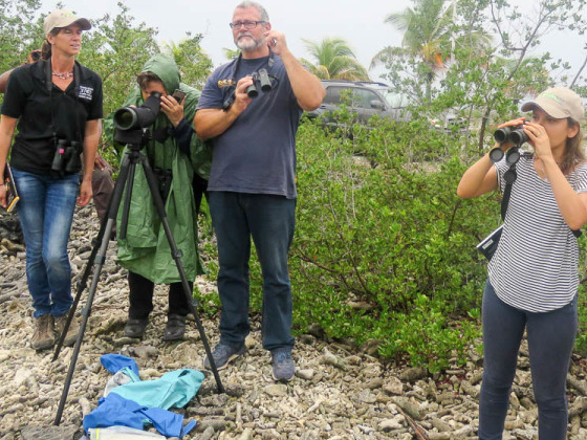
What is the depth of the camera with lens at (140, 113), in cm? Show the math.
Endpoints: (113, 123), (161, 101)
Physical size: about 26.2 cm
Size in the image = sqrt((161 - 113)^2 + (123 - 101)^2) = 53 px
Focal length: about 560 px
Distance = focal length * physical size / size in the image = 560 * 26.2 / 53 = 276.8 cm
